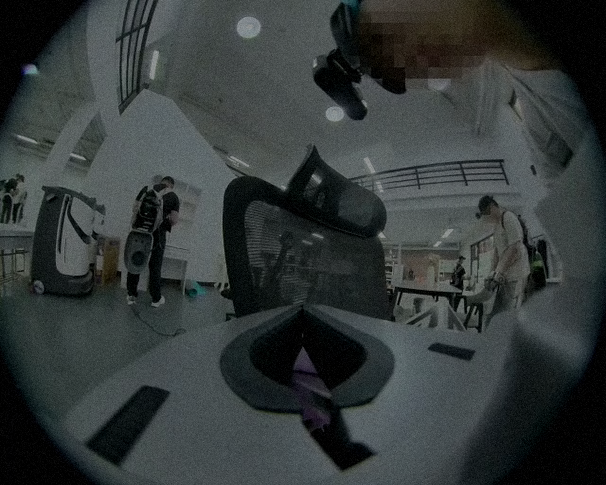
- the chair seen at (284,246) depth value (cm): 24
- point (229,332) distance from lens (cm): 6
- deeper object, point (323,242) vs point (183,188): point (183,188)
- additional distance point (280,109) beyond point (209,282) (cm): 108
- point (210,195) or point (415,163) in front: point (210,195)
